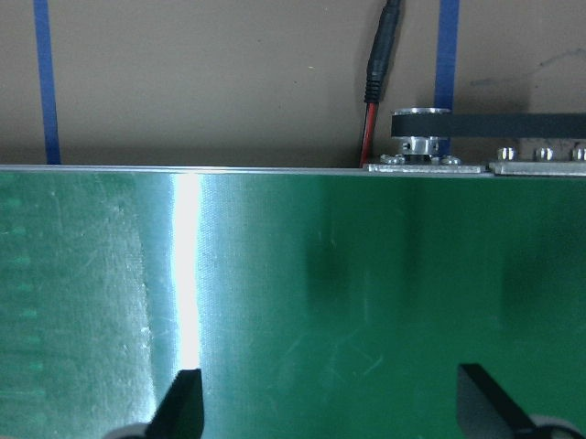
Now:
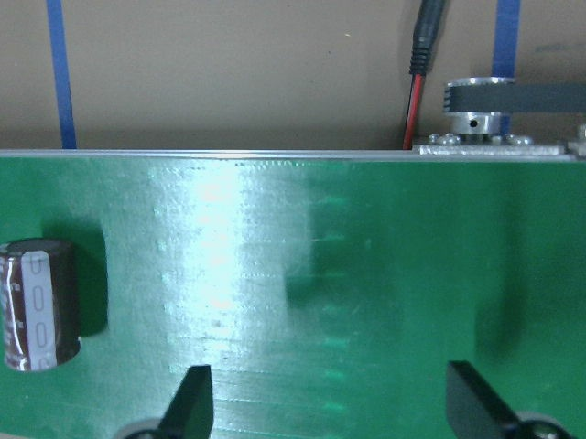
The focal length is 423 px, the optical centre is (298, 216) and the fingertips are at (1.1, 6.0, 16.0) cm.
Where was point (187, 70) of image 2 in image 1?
[167, 95]
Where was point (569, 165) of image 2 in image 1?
[490, 180]
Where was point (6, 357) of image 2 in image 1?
out of view
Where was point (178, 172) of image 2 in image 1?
[159, 186]
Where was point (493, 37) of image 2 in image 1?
[434, 72]
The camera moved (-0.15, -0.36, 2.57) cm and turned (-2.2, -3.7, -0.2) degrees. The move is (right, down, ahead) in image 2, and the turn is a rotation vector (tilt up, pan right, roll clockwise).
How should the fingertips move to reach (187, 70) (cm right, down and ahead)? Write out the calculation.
In image 1: (167, 95)
Lens distortion: small
Without the rotation = (167, 95) rotated by (2.2, 3.7, 0.2) degrees = (195, 79)
Shift in y = 79 - 70 = 9 px, too small to triangulate
Depth by eye: about 23.3 cm
Right of the camera = (x - centre x) * depth / focal length = (187 - 298) * 23.3 / 423 = -6.1 cm
Down from the camera = (y - centre y) * depth / focal length = (70 - 216) * 23.3 / 423 = -8.0 cm
From the fingertips = (right, down, depth) - fingertips = (-6.1, -8.0, 23.3) - (1.1, 6.0, 16.0) = (-7.2, -14.0, 7.3) cm
Between the fingers? no
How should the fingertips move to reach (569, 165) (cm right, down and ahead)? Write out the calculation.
In image 1: (490, 180)
Lens distortion: small
Without the rotation = (490, 180) rotated by (2.2, 3.7, 0.2) degrees = (525, 163)
Shift in x = 525 - 569 = -44 px
Pixels from centre = 525 - 298 = 227 px
Depth = (focal length * move right - pixels from centre * move ahead) / shift = (423 * (-0.15) - 227 * 2.57) / (-44) = (-63.45 - 583.39) / (-44) = -646.84 / (-44) = 14.7 cm
Right of the camera = (x - centre x) * depth / focal length = (569 - 298) * 14.7 / 423 = 9.4 cm
Down from the camera = (y - centre y) * depth / focal length = (165 - 216) * 14.7 / 423 = -1.8 cm
From the fingertips = (right, down, depth) - fingertips = (9.4, -1.8, 14.7) - (1.1, 6.0, 16.0) = (8.3, -7.8, -1.3) cm
Between the fingers? no
